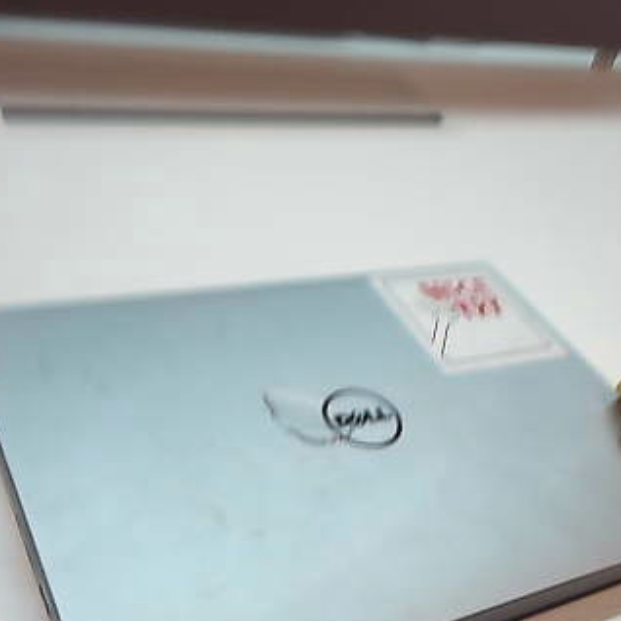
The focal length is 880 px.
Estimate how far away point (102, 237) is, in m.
0.52
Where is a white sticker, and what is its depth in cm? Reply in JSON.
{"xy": [461, 315], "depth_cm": 51.5}
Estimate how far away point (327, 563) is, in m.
0.35
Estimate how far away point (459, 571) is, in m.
0.37
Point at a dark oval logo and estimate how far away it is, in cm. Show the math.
Location: (362, 414)
Opposite edges: (323, 417), (401, 417)
Size in pixels = 401 - 323 = 78 px
Real size ≈ 3.9 cm
Depth = focal length × real size / size in pixels = 880 × 3.9 / 78 = 44.0 cm
